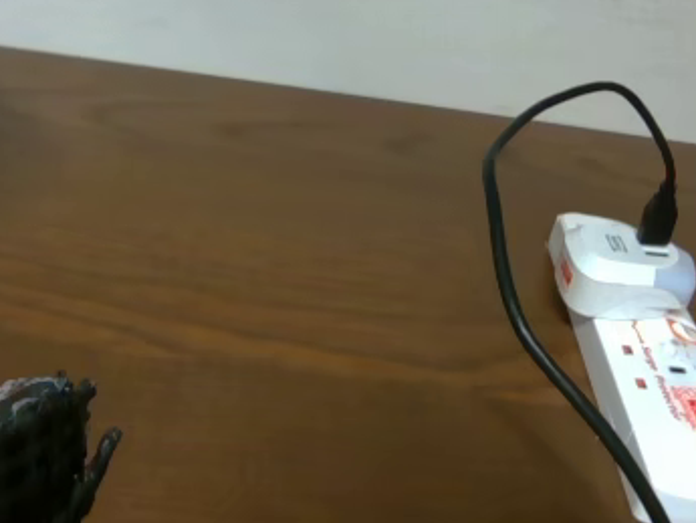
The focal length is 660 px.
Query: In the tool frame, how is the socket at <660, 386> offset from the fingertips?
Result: Shift 124 mm to the right, 139 mm down and 173 mm forward.
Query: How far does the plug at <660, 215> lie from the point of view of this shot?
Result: Depth: 343 mm.
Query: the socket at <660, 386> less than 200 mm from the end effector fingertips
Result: No.
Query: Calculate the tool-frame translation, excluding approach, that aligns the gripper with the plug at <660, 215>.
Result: To line the gripper up with the plug at <660, 215> in its own frame, it should move 136 mm to the right and 80 mm down.
